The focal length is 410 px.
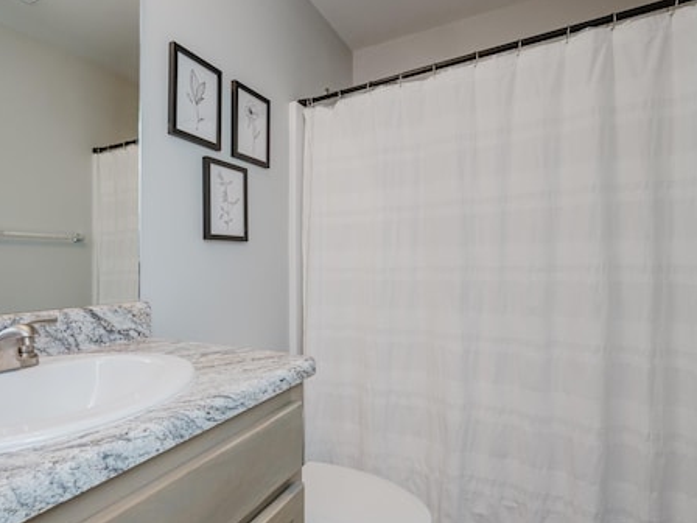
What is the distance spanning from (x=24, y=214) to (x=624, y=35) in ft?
5.85

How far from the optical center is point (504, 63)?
1.58m

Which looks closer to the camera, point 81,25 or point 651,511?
point 81,25

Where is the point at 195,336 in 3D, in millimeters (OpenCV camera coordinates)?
(-513, 252, 1293)

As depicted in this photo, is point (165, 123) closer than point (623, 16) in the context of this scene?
Yes

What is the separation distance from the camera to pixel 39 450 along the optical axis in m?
0.39

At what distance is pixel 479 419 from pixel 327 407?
1.99 ft

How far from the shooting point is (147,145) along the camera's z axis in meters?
1.14

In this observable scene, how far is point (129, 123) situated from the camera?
3.65 feet

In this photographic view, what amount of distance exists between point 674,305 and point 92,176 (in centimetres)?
170

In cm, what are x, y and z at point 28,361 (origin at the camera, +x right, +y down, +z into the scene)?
(-62, 19, 71)

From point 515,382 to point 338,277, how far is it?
77cm

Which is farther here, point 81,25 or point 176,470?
point 81,25

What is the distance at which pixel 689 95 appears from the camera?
138 centimetres

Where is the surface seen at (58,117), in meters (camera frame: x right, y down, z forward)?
(-0.73, -0.36, 0.96)

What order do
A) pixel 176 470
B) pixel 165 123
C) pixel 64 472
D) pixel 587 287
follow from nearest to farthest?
pixel 64 472 < pixel 176 470 < pixel 165 123 < pixel 587 287

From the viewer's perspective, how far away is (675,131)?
4.55 feet

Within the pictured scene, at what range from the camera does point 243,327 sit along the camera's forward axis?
1543 mm

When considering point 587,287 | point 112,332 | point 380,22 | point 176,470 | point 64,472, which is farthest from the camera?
point 380,22

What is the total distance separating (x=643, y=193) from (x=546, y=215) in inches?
9.9

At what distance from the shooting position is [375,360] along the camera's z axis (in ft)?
5.55

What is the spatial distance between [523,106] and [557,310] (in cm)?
70

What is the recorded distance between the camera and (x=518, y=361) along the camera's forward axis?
4.92ft
